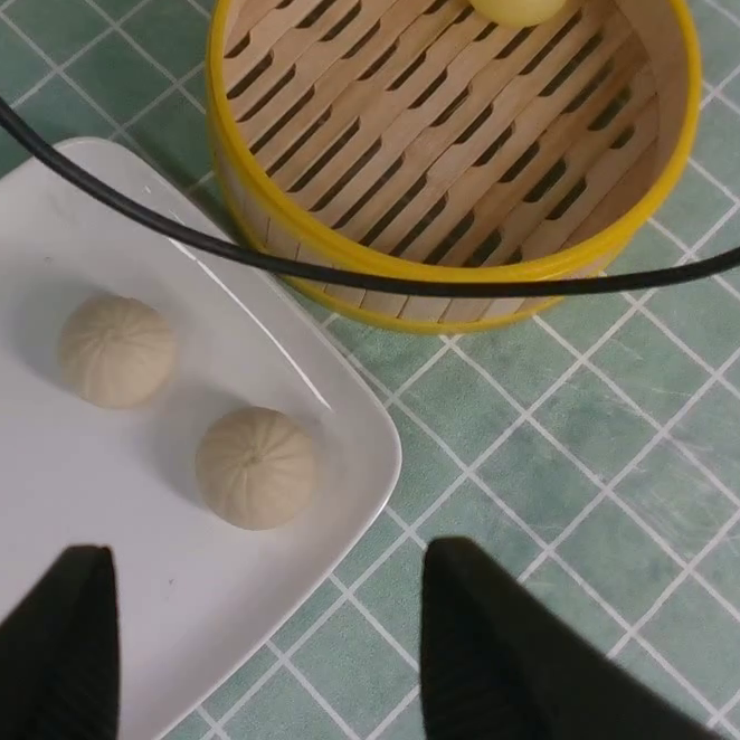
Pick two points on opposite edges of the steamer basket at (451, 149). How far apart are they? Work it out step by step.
True size ≈ 21.8 cm
Edges: (210, 108), (698, 108)
Size in the image = 698 - 210 = 488 px
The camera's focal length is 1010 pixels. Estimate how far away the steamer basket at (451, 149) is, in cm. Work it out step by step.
Depth = focal length · true size / size in the image = 1010 · 21.8 / 488 = 45.1 cm
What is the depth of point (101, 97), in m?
0.530
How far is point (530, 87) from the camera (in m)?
0.500
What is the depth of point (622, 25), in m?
0.506
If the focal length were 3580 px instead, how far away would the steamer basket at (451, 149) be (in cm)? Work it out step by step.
Depth = focal length · true size / size in the image = 3580 · 21.8 / 488 = 159.9 cm
